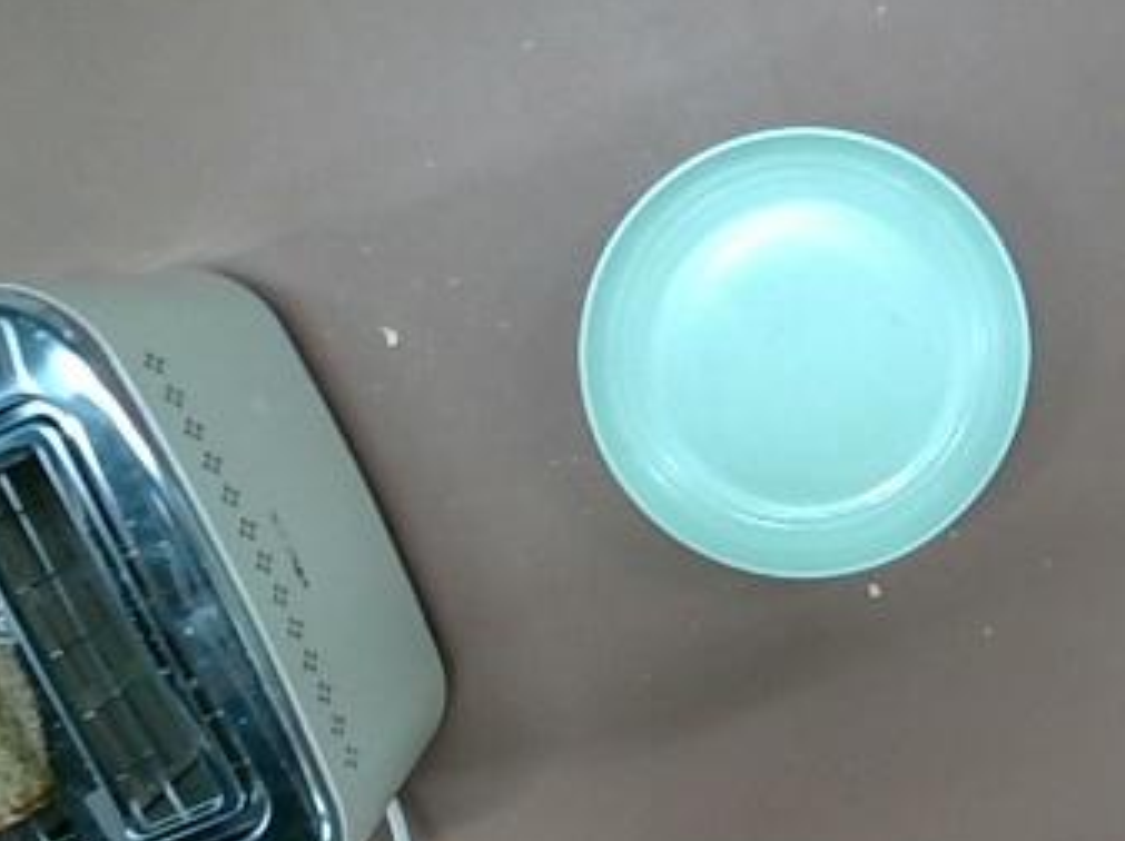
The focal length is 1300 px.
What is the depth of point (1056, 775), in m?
0.632
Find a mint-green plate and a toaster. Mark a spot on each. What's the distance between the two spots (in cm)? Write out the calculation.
Mint-green plate: pixel (802, 312), depth: about 58.5 cm
Toaster: pixel (118, 458), depth: about 42.2 cm
Offset across the image: about 24.2 cm
Depth offset = 58.5 - 42.2 = 16.3 cm
Total distance = sqrt(offset across the image^2 + depth offset^2) = sqrt(24.2^2 + 16.3^2) = 29.2 cm
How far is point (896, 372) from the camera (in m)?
0.589
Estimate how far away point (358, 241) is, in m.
0.587
